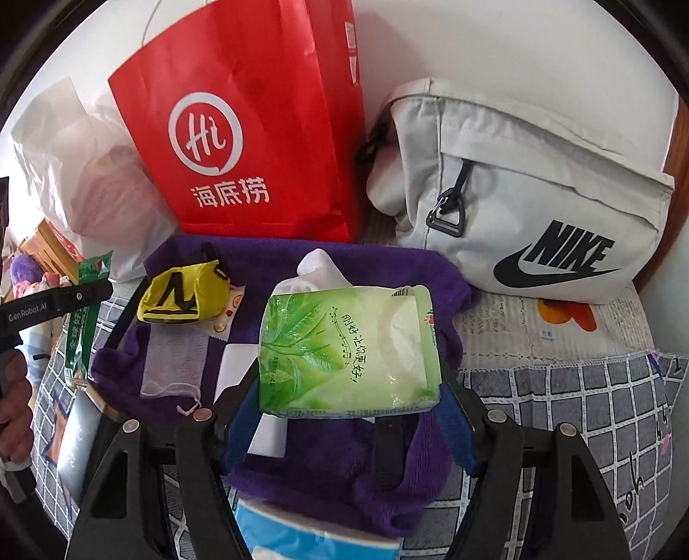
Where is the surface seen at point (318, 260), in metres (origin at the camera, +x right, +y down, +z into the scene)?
(-0.025, -0.025, 0.205)

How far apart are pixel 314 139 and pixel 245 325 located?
0.561 ft

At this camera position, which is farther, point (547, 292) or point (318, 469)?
point (547, 292)

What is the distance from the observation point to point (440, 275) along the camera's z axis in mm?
205

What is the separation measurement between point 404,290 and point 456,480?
0.474 feet

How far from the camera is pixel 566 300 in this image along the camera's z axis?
0.20 meters

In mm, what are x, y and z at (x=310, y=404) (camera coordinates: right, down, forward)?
(-15, 42, 92)

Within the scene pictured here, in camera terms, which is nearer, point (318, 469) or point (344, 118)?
point (318, 469)

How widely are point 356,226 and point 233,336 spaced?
0.16 m

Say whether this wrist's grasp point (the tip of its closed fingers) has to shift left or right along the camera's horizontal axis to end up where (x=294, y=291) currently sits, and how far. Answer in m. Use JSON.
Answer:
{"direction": "left", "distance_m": 0.039}

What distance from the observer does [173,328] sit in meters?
0.23

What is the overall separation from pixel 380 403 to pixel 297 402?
31 mm

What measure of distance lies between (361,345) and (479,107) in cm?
17.6

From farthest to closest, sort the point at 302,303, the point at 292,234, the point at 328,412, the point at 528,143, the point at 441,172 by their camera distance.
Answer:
the point at 292,234 → the point at 441,172 → the point at 528,143 → the point at 302,303 → the point at 328,412

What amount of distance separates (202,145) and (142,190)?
0.16 metres

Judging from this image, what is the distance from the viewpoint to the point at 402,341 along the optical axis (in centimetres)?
10.1

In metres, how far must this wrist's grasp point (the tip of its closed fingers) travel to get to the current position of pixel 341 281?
0.09

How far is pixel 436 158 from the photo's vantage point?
18.0 cm

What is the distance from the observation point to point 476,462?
0.06m

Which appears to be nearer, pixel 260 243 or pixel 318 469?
pixel 318 469

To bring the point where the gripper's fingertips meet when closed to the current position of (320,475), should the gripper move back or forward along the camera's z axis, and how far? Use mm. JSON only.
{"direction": "forward", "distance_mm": 21}

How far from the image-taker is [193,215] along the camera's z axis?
26.3cm

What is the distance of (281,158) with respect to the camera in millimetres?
189

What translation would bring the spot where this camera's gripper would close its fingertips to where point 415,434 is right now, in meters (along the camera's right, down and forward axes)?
(0.040, 0.053, 0.017)

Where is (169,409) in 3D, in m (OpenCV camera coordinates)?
(-0.164, 0.105, 0.182)

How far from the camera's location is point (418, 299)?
0.364 feet

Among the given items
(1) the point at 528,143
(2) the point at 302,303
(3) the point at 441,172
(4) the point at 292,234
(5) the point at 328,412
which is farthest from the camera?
(4) the point at 292,234
